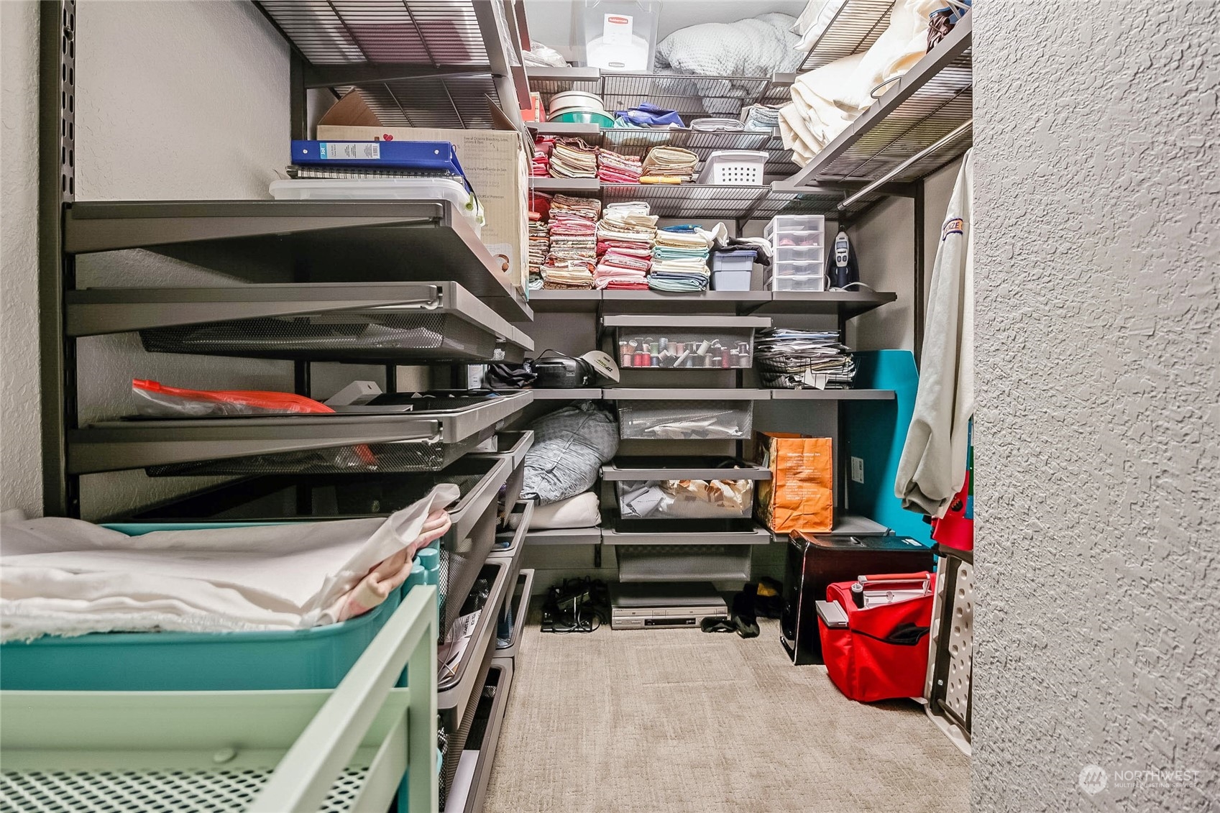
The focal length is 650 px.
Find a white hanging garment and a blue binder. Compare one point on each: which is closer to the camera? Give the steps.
White hanging garment: pixel (946, 368), depth ≈ 129.8 cm
Blue binder: pixel (379, 155), depth ≈ 92.1 cm
Depths: 92.1 < 129.8
Answer: blue binder
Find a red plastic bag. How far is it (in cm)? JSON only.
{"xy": [217, 400], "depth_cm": 72.2}
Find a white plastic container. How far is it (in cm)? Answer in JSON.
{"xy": [383, 192], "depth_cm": 84.9}
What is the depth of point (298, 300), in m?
0.694
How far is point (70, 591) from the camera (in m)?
0.515
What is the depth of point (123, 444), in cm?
68.6
